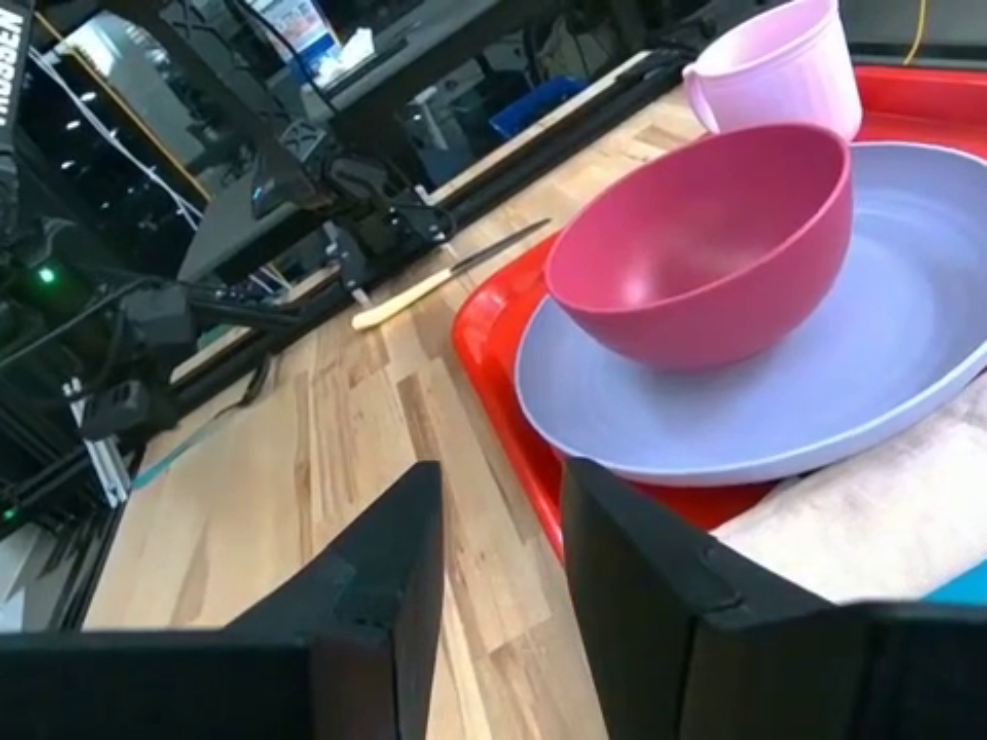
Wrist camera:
[request] In a 1x2 grid whose cells are indexed by increasing x, which cell contains the tan napkin at 891,521, column 1 or column 0?
[reply] column 1
[request] Which direction, right or left, would you tug the teal handle at 979,586 to get it farther from the middle of the image?
[reply] right
[request] Which side should I shove the teal handle at 979,586 from, left or right, so it slides out of the frame across the closer side edge?
[reply] left
